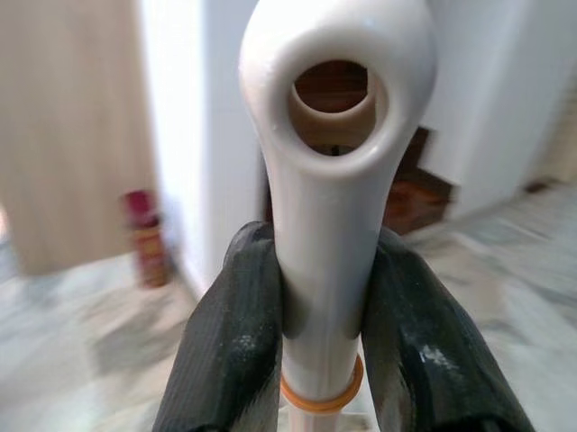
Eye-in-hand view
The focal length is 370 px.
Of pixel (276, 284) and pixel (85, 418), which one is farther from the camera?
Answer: pixel (85, 418)
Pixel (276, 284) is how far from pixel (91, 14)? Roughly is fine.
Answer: about 110 centimeters
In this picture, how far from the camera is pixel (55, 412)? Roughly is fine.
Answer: about 82 centimeters
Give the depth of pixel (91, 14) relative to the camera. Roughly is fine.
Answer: about 90 centimeters
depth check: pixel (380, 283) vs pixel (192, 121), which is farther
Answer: pixel (192, 121)
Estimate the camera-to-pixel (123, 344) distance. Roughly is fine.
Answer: about 97 centimeters
